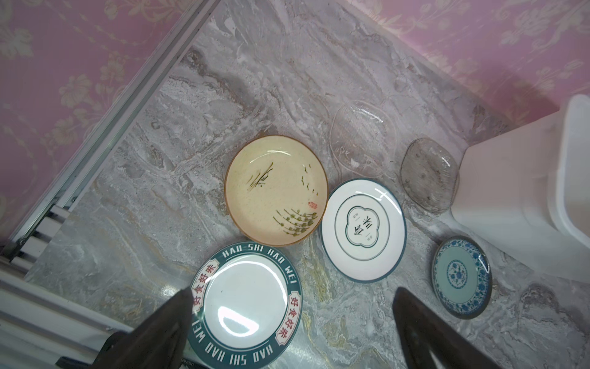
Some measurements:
- Is the lettered plate at pixel 246,287 down or up from the white plastic bin at pixel 523,192, going by the image?
- Down
- Are the parallel jaws to the right of the white plate at pixel 363,223? True or false?
- False
- In which horizontal direction in the image should the gripper be moved to line up with the lettered plate at pixel 246,287?
- Left
- To get to the white plate at pixel 363,223, must the white plastic bin at pixel 523,192 move right or left in the picture?
- Left
